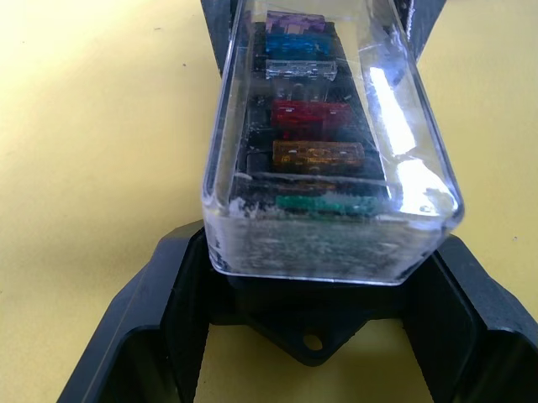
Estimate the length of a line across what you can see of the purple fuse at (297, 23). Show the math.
Real size ≈ 1.6 cm
Opposite edges: (266, 22), (324, 24)
Size in pixels = √((324 - 266)² + (24 - 22)²) = 58 px
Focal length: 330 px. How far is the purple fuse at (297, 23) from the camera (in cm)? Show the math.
Distance from the camera = focal length · real size / size in pixels = 330 · 1.6 / 58 = 9.1 cm
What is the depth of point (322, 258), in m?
0.063
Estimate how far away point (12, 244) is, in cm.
11.0
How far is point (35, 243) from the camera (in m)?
0.110
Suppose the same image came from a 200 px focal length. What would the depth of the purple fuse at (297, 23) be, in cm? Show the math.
Distance from the camera = focal length · real size / size in pixels = 200 · 1.6 / 58 = 5.5 cm
